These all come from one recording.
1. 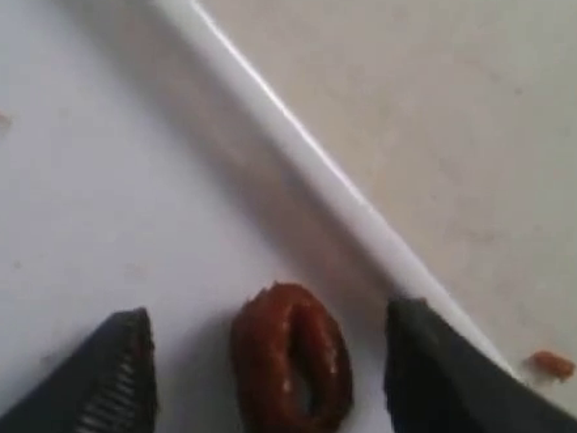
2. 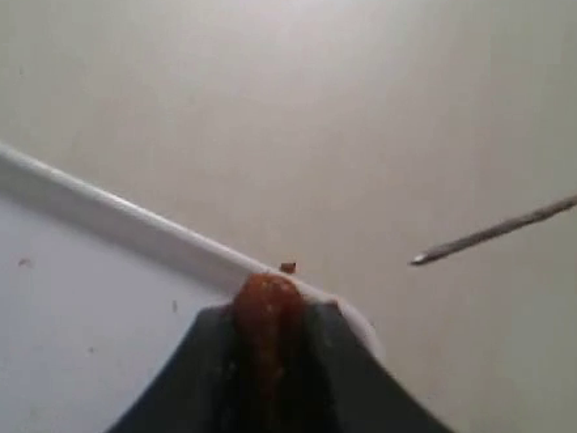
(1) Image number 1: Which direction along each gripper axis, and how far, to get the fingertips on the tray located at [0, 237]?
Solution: Estimate: 5.1 centimetres to the left, 1.9 centimetres up and 1.1 centimetres forward.
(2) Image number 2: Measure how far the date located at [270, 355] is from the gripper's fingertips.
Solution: About 1.0 centimetres from the date located at [270, 355].
